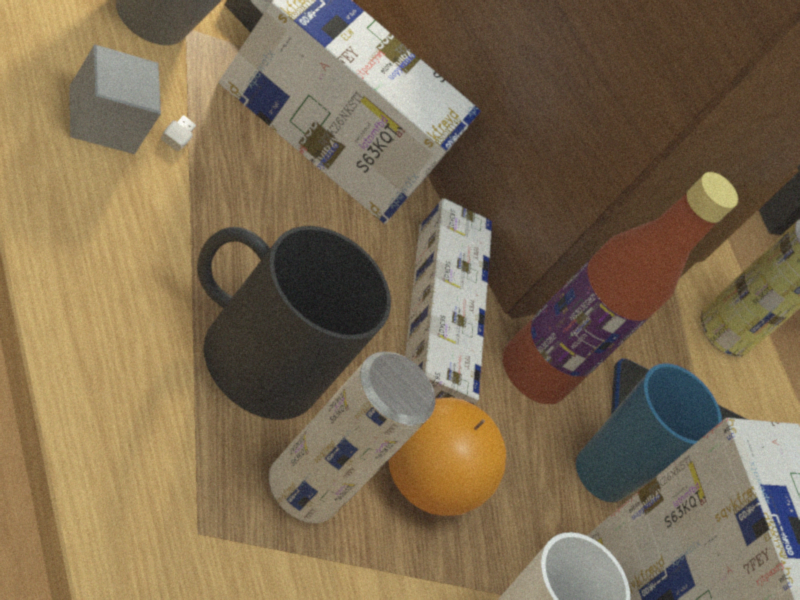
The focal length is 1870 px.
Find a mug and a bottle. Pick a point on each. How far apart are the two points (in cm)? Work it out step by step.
Mug: at (273, 335), depth ≈ 120.6 cm
Bottle: at (612, 295), depth ≈ 131.8 cm
Offset across the image ≈ 23.3 cm
Depth offset = 131.8 − 120.6 = 11.2 cm
Straight-line distance = √(offset across the image² + depth offset²) = √(23.3² + 11.2²) = 25.9 cm
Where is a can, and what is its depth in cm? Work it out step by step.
Pixel: (352, 437)
Edges: (321, 409), (380, 466)
Size in pixels = √((380 − 321)² + (466 − 409)²) = 82 px
True size ≈ 5.2 cm
Distance = focal length × true size ÷ size in pixels = 1870 × 5.2 ÷ 82 = 118.6 cm
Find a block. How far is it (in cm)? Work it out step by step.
Pixel: (114, 99)
Edges: (102, 145), (128, 54)
Size in pixels = √((128 − 102)² + (145 − 54)²) = 95 px
True size ≈ 6.6 cm
Distance = focal length × true size ÷ size in pixels = 1870 × 6.6 ÷ 95 = 129.9 cm
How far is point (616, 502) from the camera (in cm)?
138.7
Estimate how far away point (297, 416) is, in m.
1.28
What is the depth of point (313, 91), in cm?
139.4
